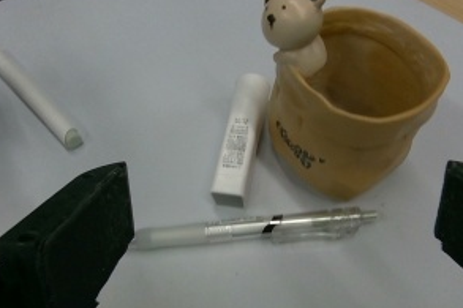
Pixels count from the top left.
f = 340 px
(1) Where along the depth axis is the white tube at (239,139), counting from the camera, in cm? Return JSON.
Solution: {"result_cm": 20.5}
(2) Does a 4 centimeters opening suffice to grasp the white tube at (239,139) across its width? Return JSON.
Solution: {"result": true}
